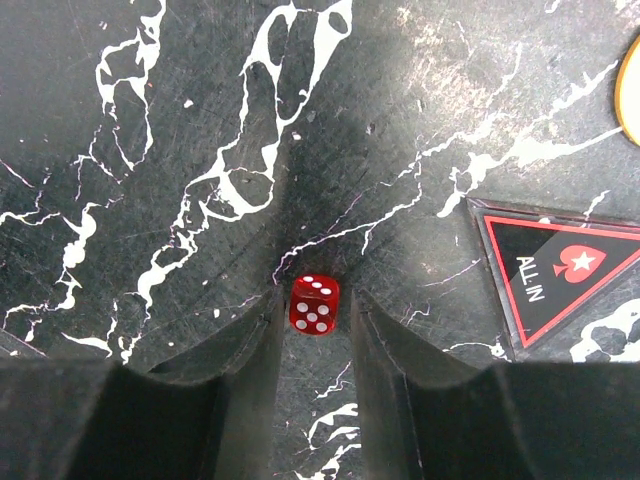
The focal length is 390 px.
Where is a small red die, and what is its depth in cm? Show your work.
Pixel: (315, 305)
Edges: (310, 334), (317, 274)
Apparent size = √((317 − 310)² + (334 − 274)²) = 60 px
True size ≈ 2.3 cm
Depth = focal length × true size ÷ apparent size = 390 × 2.3 ÷ 60 = 14.9 cm
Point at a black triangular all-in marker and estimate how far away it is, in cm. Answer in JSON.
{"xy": [560, 275], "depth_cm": 14.0}
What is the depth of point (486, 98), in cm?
12.6
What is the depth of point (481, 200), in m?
0.139
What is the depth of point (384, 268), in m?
0.154
